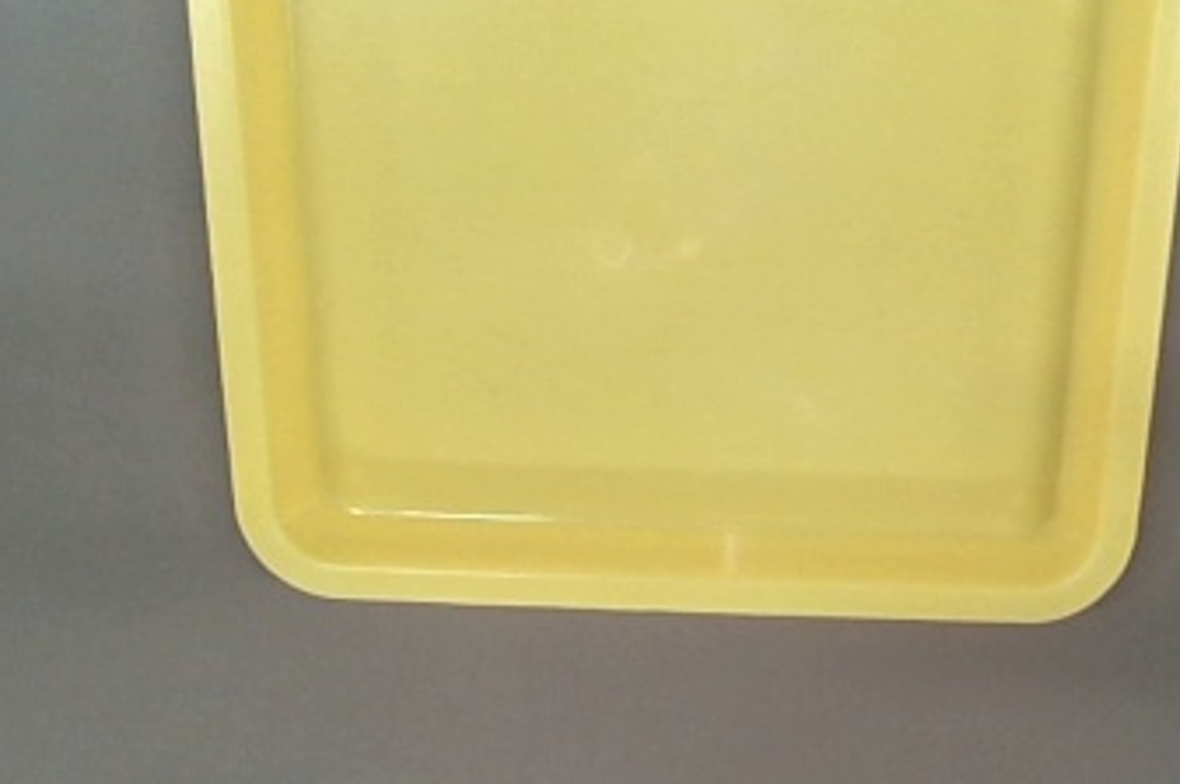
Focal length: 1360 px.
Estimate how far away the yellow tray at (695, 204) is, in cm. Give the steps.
Physical size ≈ 33.6 cm
Opposite edges: (211, 216), (1166, 241)
Size in the image = √((1166 − 211)² + (241 − 216)²) = 955 px
Distance from the camera = focal length × physical size ÷ size in the image = 1360 × 33.6 ÷ 955 = 47.8 cm
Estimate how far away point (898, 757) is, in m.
0.556
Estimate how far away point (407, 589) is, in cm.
51.1
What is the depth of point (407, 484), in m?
0.527
